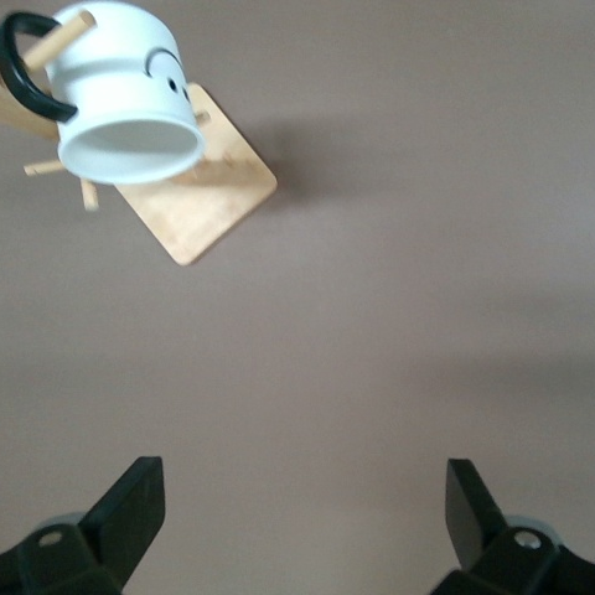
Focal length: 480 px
Which direction of camera yaw, right or left, would bring the wooden peg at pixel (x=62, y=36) closer to the middle of the image?
(1) right
(2) left
2

Reading the photo right to left like a line of Arabic text, do you come to the cup before or after the photo's centre?
(1) after
(2) before
1

For 'the gripper does not have the cup on its ___ side' to be inaccurate in the camera view, which word goes in the blank, right or left?
(1) right
(2) left
2

If this photo were printed as a transparency, would the wooden peg appear on the left or right when viewed face-down?
(1) left
(2) right
2

